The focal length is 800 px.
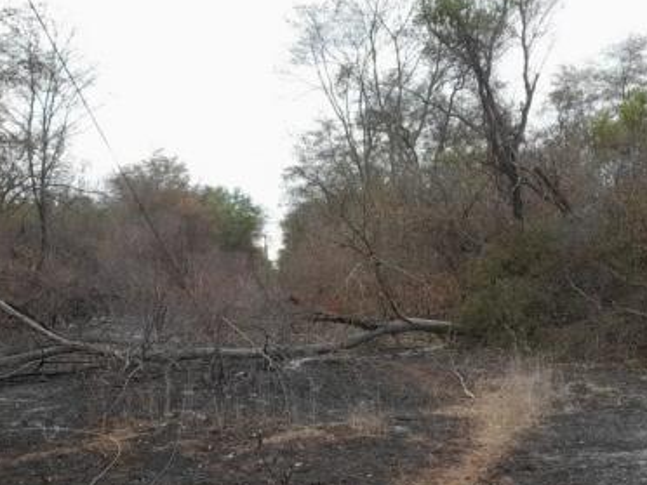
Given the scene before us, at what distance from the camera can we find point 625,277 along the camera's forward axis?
1092 centimetres

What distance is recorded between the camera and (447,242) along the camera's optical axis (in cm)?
1452

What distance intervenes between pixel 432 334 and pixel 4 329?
643 cm

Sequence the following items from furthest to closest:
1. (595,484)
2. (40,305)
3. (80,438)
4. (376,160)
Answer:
1. (376,160)
2. (40,305)
3. (80,438)
4. (595,484)

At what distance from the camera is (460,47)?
14.5 metres

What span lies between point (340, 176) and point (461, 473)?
24.9 meters

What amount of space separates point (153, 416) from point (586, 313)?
6.26 meters

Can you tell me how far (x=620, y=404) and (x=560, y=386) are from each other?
2.69 ft

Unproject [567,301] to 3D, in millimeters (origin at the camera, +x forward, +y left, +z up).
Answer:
(11257, -3429, -827)

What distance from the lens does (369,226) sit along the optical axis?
16.1 m

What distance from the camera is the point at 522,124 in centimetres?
1471

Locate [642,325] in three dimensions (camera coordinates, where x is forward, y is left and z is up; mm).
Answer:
(10289, -4084, -1065)

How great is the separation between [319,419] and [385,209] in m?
9.68

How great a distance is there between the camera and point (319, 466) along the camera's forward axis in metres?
5.67

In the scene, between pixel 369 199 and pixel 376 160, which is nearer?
pixel 369 199

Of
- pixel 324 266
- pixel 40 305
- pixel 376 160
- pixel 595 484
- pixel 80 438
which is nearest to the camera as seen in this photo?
pixel 595 484

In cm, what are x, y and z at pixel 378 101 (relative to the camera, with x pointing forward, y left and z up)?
(2667, -184, 475)

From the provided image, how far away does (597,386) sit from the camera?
27.9 ft

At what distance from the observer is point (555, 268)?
11.6 m

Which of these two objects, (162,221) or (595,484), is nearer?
(595,484)

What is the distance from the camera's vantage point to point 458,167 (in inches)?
695

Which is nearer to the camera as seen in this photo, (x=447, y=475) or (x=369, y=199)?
(x=447, y=475)

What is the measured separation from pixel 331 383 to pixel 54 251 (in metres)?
13.6
